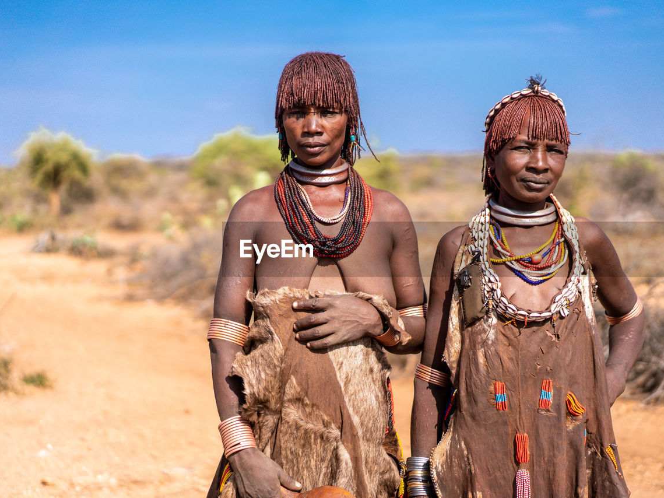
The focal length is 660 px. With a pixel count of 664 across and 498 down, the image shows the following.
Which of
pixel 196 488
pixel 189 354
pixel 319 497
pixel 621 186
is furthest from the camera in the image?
pixel 621 186

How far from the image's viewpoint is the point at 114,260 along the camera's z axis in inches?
581

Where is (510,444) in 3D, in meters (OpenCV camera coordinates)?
(0.54, 0.59, 1.99)

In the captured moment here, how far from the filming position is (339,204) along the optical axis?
7.11ft

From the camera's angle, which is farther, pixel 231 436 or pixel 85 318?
pixel 85 318

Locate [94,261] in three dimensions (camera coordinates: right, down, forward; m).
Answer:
(-5.34, 0.28, 14.79)

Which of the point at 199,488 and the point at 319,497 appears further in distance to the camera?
the point at 199,488

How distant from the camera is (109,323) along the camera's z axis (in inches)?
359

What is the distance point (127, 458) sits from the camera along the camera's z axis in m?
4.88

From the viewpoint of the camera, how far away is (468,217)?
13.8 metres

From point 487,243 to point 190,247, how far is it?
10.1 metres

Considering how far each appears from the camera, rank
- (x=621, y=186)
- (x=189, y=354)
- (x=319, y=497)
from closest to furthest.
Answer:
(x=319, y=497), (x=189, y=354), (x=621, y=186)

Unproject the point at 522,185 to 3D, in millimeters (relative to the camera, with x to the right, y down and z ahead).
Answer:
(576, -192, 1985)

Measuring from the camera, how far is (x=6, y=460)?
4620mm

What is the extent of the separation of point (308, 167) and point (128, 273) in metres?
11.7

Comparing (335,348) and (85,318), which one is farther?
(85,318)

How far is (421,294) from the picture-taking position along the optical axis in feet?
7.41

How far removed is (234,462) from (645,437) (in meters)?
4.26

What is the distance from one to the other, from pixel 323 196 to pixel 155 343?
261 inches

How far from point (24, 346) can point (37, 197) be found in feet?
63.8

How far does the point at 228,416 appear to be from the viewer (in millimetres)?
2089

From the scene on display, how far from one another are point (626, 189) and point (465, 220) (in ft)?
10.7

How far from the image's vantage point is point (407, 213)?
2.18m
